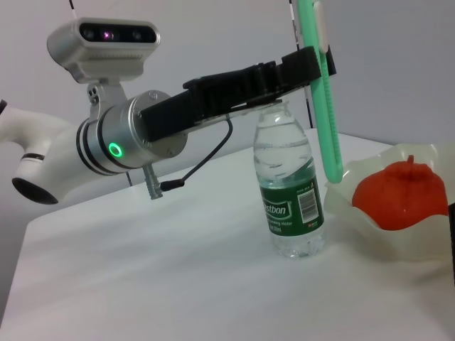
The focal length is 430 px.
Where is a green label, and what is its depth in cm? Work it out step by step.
Pixel: (288, 189)
Edge pixels: (266, 213), (320, 203)
Size in the image = √((320 − 266)² + (213 − 203)²) = 55 px
Real size ≈ 5.6 cm
Distance = focal length × real size ÷ size in the image = 430 × 5.6 ÷ 55 = 43.8 cm
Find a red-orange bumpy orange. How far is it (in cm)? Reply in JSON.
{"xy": [397, 195], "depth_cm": 43.0}
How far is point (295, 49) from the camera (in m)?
0.888
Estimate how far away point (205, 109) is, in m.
0.288
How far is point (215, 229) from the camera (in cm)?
57.1
